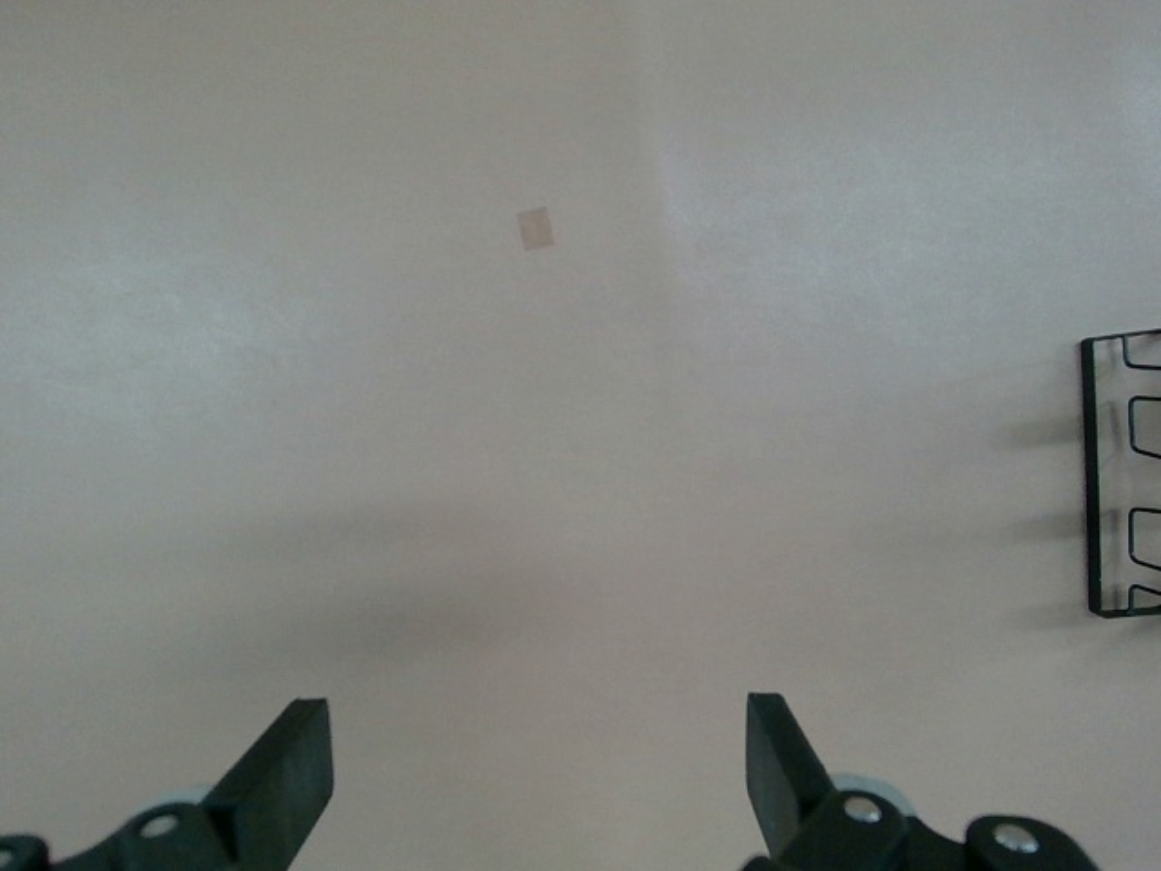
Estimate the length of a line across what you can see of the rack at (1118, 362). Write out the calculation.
Physical size ≈ 22.8 cm
Opposite edges: (1120, 334), (1120, 616)
Size in the image = 616 - 334 = 282 px
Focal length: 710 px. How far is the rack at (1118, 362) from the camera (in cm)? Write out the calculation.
Distance from the camera = focal length × physical size / size in the image = 710 × 22.8 / 282 = 57.4 cm
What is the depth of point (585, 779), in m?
0.599
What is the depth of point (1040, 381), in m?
0.552
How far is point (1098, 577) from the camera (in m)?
0.567
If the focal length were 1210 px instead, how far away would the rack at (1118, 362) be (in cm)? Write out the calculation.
Distance from the camera = focal length × physical size / size in the image = 1210 × 22.8 / 282 = 97.8 cm
